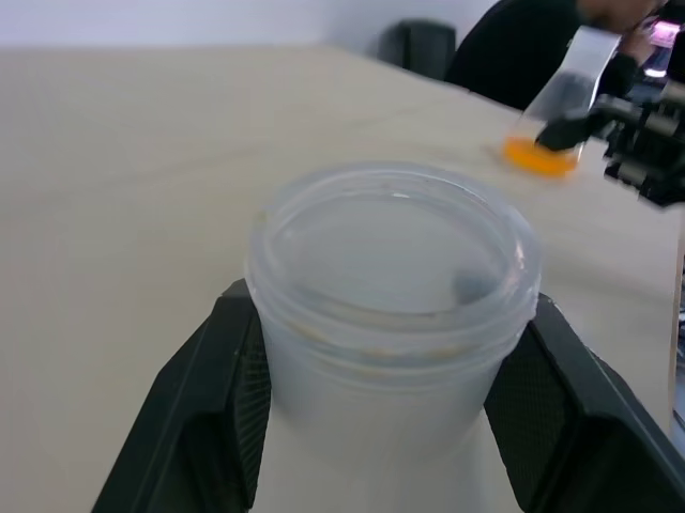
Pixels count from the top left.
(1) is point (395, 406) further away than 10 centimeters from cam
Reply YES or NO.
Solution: NO
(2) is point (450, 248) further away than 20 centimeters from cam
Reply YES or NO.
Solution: NO
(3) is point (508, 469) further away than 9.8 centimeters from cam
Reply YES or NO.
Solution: NO
